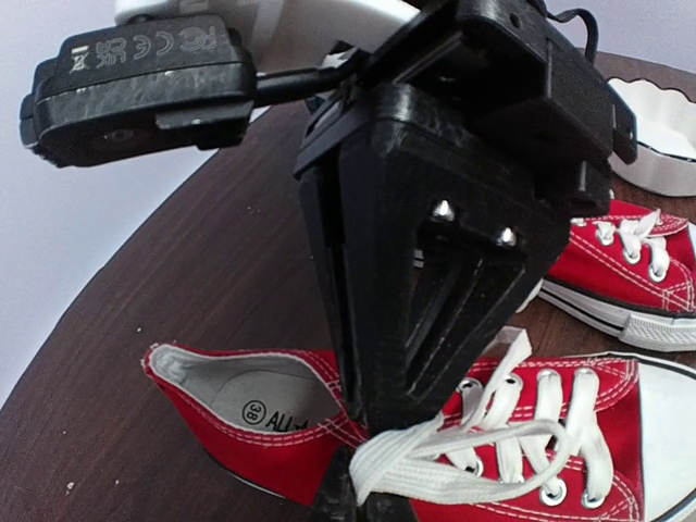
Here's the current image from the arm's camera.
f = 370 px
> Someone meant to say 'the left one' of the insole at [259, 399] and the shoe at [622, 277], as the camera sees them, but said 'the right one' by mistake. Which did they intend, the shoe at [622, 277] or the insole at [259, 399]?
the insole
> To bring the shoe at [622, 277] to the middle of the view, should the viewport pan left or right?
right
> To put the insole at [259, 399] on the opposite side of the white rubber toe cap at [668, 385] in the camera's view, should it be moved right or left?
right
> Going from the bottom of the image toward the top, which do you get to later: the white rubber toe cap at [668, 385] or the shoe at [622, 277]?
the shoe
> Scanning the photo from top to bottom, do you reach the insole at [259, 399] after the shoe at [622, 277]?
yes
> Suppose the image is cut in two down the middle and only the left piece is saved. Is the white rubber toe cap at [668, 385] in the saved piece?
no
